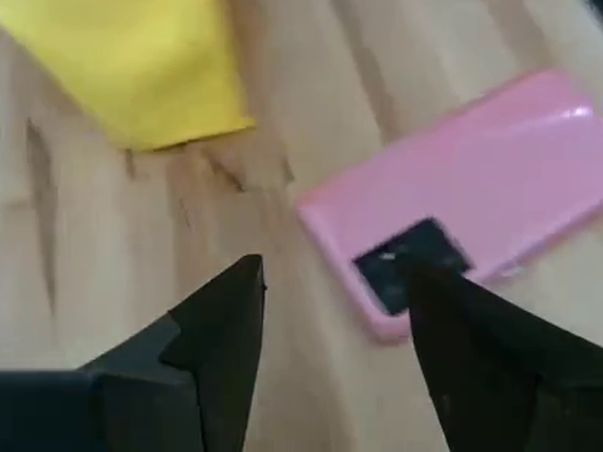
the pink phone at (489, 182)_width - 7.1 cm
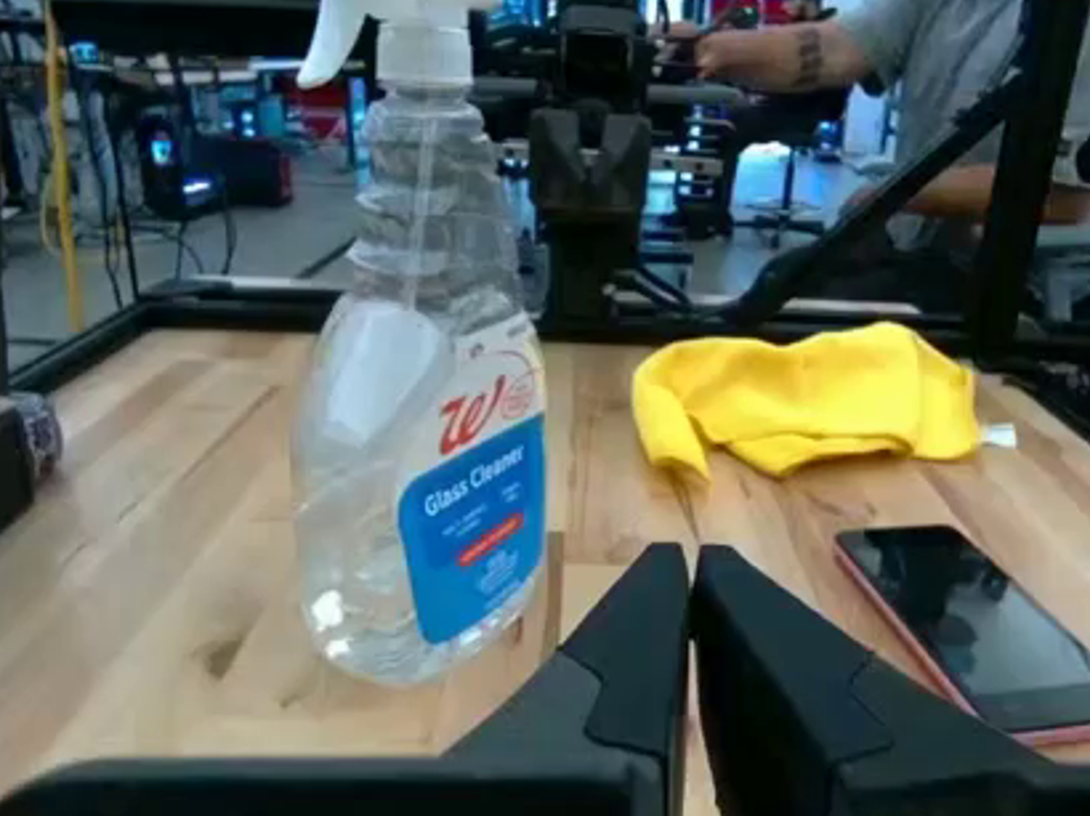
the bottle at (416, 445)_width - 8.6 cm
